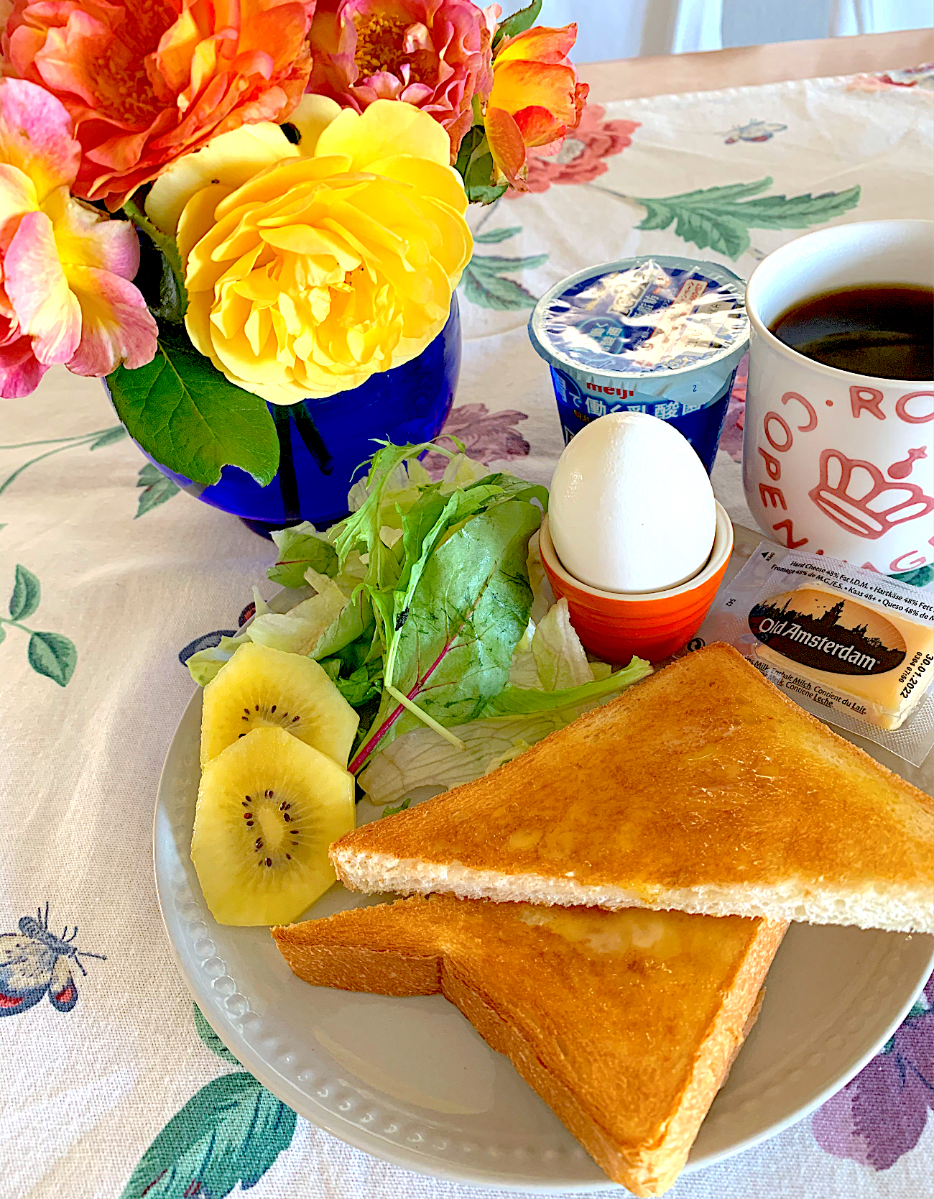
Input: depth of the yogurt cup near column 644, row 344
A rough figure will do. Tell me briefly.
Output: The yogurt cup near column 644, row 344 is at a depth of 424 millimetres.
Input: depth of the blue ceramic vase near column 340, row 439
A rough figure will do. Tell me briefly.
Output: The blue ceramic vase near column 340, row 439 is at a depth of 412 millimetres.
Input: depth of the kiwi slice near column 269, row 827
A rough figure will do. Tell me briefly.
Output: The kiwi slice near column 269, row 827 is at a depth of 366 millimetres.
Input: depth of the orange egg cup near column 641, row 609
A rough figure will do. Tell me briefly.
Output: The orange egg cup near column 641, row 609 is at a depth of 387 millimetres.
Input: depth of the salad greens
A rough figure will do. Tell me briefly.
Output: The salad greens is at a depth of 400 millimetres.
